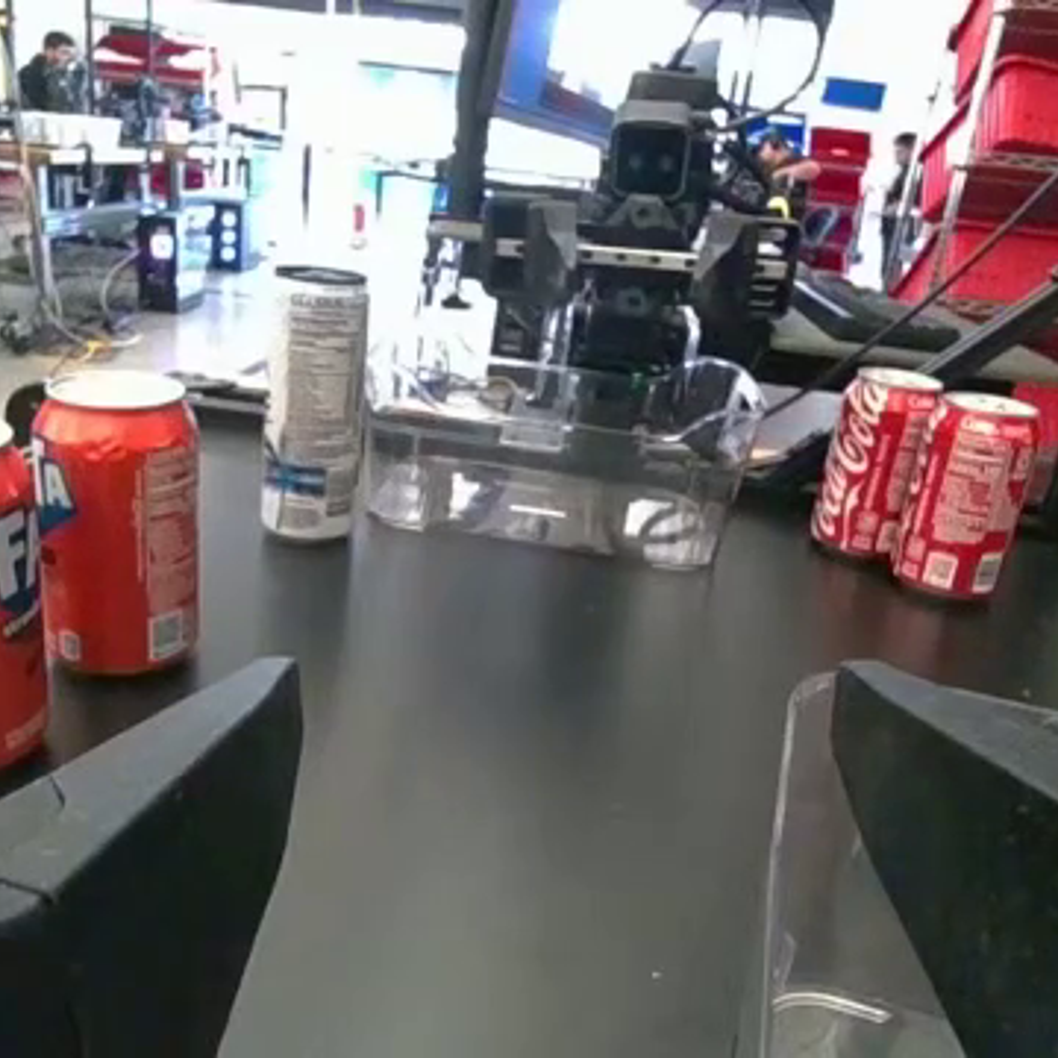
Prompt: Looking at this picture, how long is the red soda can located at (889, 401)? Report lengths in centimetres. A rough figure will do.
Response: 13 centimetres

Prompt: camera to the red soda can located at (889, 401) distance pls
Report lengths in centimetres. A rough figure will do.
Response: 62 centimetres

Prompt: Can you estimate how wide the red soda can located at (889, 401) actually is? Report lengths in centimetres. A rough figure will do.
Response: 6 centimetres

